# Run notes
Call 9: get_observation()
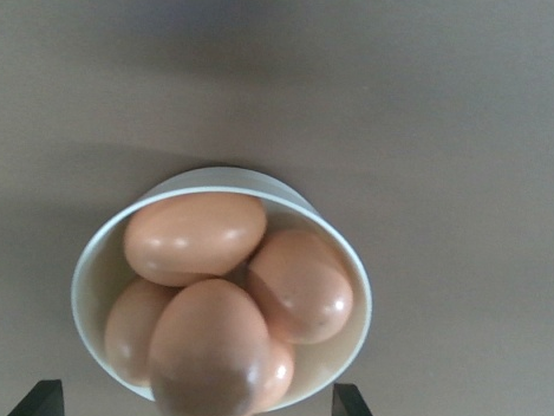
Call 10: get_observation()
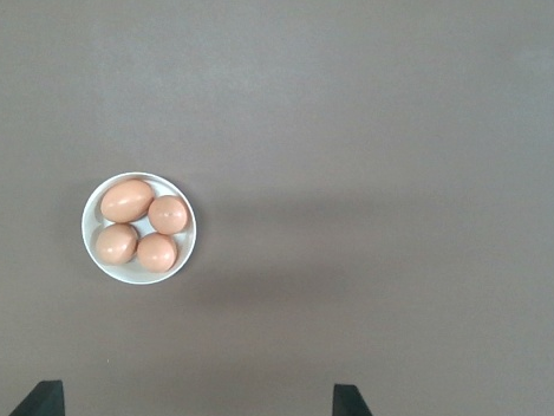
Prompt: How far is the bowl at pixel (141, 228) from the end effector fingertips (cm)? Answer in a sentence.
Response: From the fingertips, the distance to the bowl at pixel (141, 228) comes to 35.4 centimeters.

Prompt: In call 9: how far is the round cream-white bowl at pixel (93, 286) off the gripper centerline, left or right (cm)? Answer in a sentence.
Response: With respect to the gripper tips, the lateral displacement of the round cream-white bowl at pixel (93, 286) is 4.7 centimeters to the left.

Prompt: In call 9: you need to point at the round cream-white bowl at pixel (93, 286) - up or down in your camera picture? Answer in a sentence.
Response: To line up on the round cream-white bowl at pixel (93, 286), the camera view shows the gripper should go up.

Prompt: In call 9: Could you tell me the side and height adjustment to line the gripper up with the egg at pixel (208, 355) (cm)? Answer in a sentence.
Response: In the plane perpendicular to the gripper's axis, the tool must move to align with the egg at pixel (208, 355) by 0.2 centimeters to the right and 1.4 centimeters up.

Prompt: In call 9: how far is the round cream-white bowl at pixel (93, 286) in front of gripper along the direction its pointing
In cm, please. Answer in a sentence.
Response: The remaining forward travel before the fingers are even with the round cream-white bowl at pixel (93, 286) is 3.2 centimeters.

